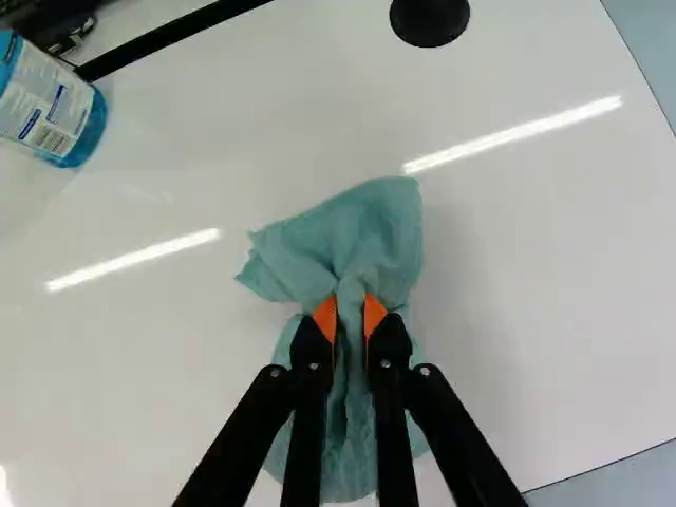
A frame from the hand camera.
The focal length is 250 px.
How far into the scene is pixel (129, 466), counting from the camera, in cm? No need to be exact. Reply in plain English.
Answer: The camera is separated from pixel (129, 466) by 27 cm.
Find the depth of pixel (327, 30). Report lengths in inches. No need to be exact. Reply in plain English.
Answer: Looking through the camera, pixel (327, 30) is about 11 in away.
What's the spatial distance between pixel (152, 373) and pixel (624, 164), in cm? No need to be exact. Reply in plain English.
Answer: The real-world distance between pixel (152, 373) and pixel (624, 164) is approximately 54 cm.
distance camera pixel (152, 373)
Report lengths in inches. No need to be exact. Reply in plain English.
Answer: Pixel (152, 373) lies at roughly 11 in from the camera.
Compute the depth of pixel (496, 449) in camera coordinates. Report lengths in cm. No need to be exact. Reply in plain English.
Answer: From the lens, pixel (496, 449) is about 23 cm away.
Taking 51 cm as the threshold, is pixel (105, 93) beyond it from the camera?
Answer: No
